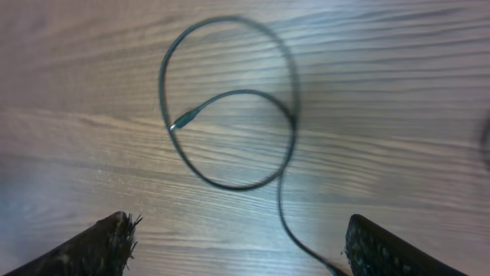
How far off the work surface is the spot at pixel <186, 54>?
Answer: 0.0 cm.
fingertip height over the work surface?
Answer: 19.3 cm.
